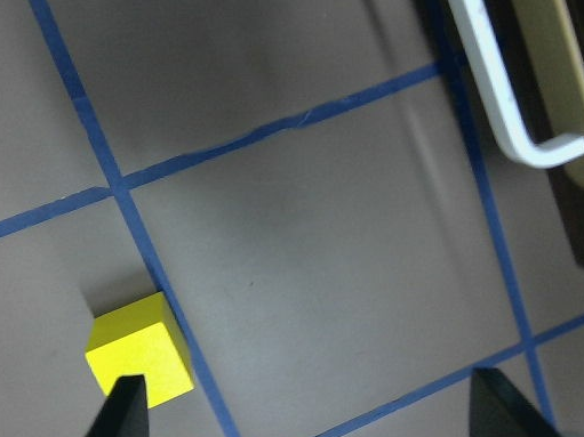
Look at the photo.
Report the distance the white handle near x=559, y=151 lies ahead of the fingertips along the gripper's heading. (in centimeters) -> 10.9 centimeters.
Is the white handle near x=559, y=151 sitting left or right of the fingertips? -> Right.
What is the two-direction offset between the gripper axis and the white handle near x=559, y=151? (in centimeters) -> Right 13.2 centimeters and up 6.7 centimeters.
